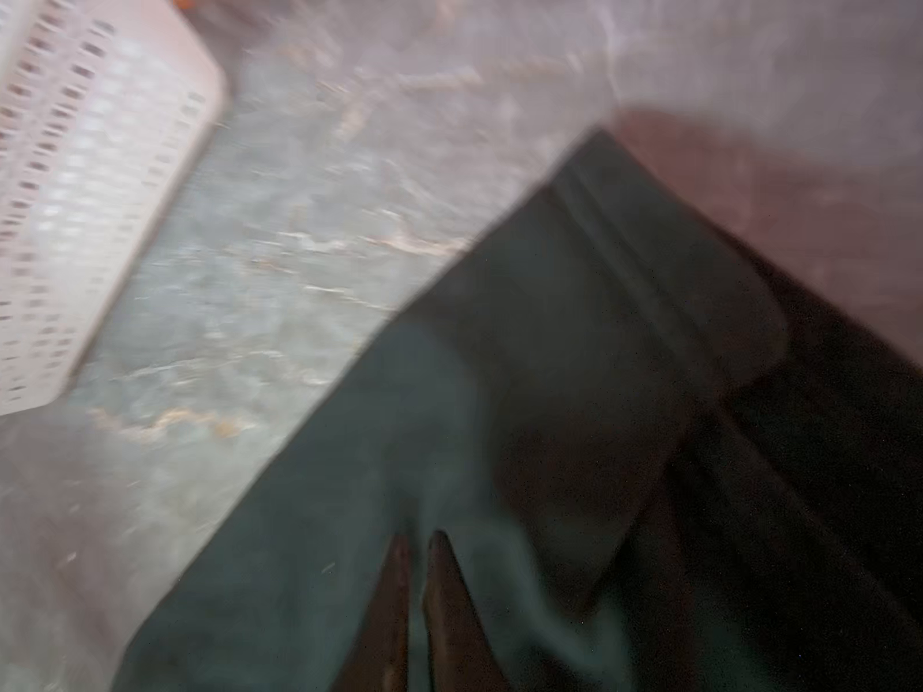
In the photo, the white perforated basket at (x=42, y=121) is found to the left of the gripper.
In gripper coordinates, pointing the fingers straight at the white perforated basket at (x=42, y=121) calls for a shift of 7 inches left and 4 inches up.
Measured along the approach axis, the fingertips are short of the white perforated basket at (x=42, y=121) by 6 inches.
